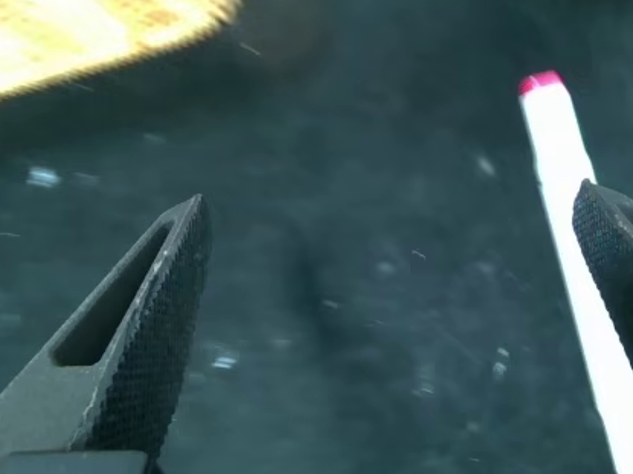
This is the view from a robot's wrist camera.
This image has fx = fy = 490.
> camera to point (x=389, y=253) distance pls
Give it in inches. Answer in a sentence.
I'd say 6.9in.
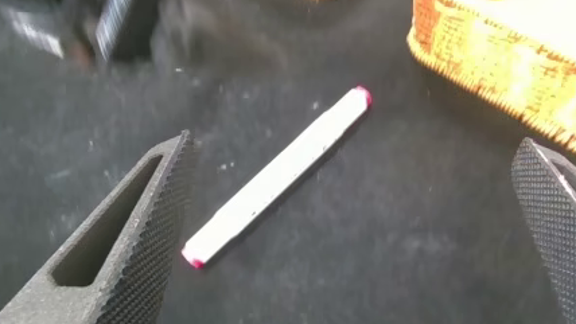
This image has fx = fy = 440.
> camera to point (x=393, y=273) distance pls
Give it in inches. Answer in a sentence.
I'd say 9.1in.
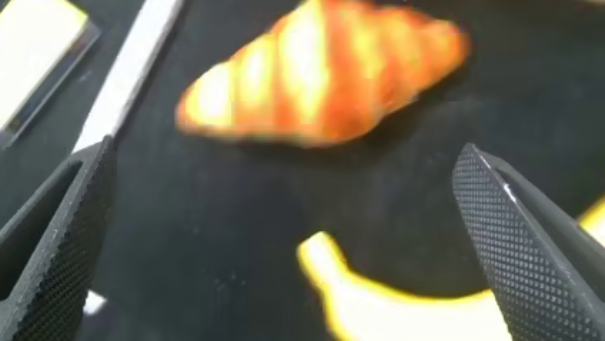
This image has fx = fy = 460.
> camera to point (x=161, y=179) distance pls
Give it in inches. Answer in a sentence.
I'd say 10.8in.
